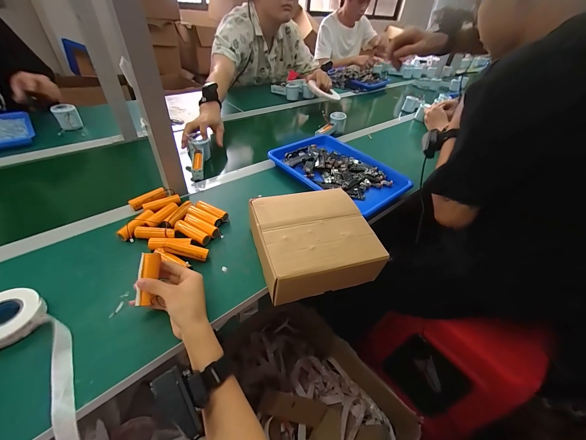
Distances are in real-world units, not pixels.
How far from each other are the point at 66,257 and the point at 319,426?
0.73m

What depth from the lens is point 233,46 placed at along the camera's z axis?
3.233ft

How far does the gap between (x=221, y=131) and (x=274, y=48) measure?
2.216 ft

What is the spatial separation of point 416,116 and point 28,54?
1433 mm

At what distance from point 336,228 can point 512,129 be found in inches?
12.60

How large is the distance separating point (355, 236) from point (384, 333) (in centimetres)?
41.6

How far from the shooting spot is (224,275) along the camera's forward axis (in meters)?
0.43

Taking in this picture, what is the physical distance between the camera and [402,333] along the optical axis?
66.4cm

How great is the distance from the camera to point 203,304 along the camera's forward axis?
33.2 cm

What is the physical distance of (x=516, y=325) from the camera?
0.56 metres

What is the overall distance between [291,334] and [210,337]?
58.0 cm

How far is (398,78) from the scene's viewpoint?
1627 mm

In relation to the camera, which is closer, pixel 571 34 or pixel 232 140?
pixel 571 34

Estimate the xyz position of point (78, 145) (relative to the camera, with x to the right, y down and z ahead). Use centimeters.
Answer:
(-58.9, -20.4, 68.3)

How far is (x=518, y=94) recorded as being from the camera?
376mm

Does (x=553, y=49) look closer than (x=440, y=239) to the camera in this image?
Yes

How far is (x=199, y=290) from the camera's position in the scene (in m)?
0.34

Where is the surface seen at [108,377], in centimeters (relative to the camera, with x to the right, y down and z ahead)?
(-22.9, 19.4, 30.8)

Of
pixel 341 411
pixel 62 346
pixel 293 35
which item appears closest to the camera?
pixel 62 346

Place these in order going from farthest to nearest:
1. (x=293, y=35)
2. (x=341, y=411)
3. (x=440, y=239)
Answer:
(x=293, y=35) → (x=341, y=411) → (x=440, y=239)

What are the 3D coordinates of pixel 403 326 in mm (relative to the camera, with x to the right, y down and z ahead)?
(291, 280, 660)

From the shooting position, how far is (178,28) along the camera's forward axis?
7.098 ft

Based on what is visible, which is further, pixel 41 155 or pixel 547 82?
pixel 41 155
